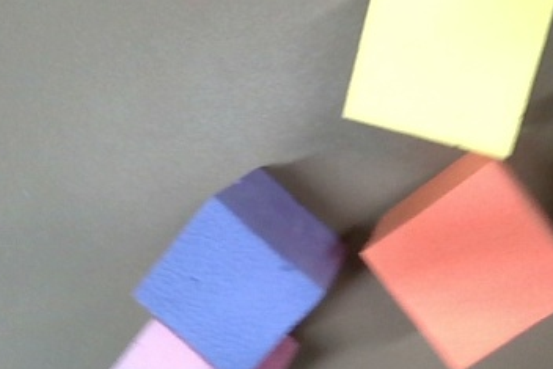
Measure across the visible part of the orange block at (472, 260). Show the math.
True size ≈ 6.2 cm
Edges: (405, 310), (540, 212)
Apparent size = √((540 - 405)² + (310 - 212)²) = 167 px
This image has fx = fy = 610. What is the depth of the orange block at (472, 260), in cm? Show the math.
Depth = focal length × true size / apparent size = 610 × 6.2 / 167 = 22.6 cm
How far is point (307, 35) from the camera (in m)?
0.28
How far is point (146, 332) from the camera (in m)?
0.26
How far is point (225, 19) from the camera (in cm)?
28.3
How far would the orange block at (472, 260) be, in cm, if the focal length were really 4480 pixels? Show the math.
Depth = focal length × true size / apparent size = 4480 × 6.2 / 167 = 166.3 cm
